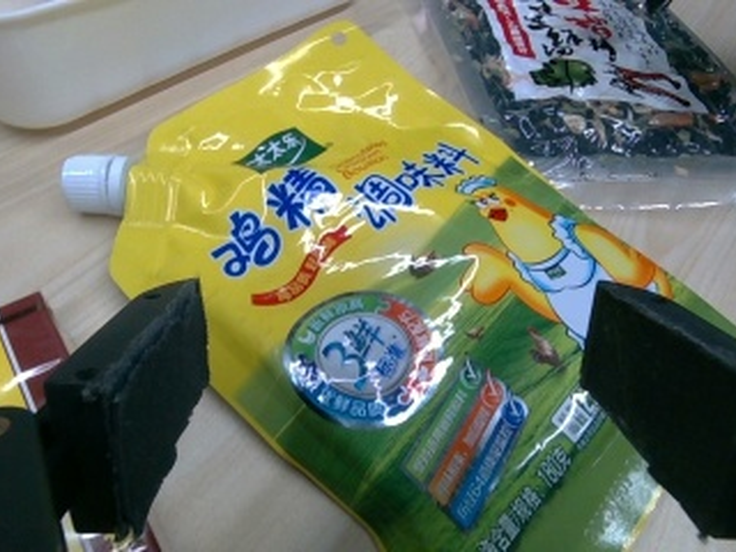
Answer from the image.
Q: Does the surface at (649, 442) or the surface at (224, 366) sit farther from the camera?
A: the surface at (224, 366)
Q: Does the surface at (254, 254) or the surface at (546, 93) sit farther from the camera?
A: the surface at (546, 93)
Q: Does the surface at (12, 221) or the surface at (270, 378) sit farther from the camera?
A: the surface at (12, 221)
